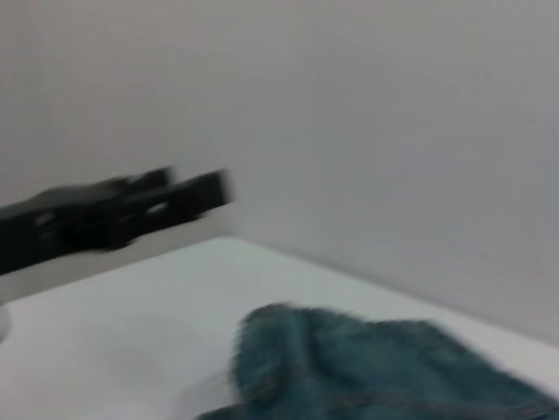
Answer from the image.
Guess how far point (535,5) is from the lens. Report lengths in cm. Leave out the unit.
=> 40.2
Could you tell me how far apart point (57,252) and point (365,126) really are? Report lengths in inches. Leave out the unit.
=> 12.1
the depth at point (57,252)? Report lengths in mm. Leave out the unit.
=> 295
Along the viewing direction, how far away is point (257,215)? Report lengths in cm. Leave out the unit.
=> 67.6
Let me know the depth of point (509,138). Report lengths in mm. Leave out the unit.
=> 439
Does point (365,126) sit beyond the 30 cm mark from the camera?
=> yes
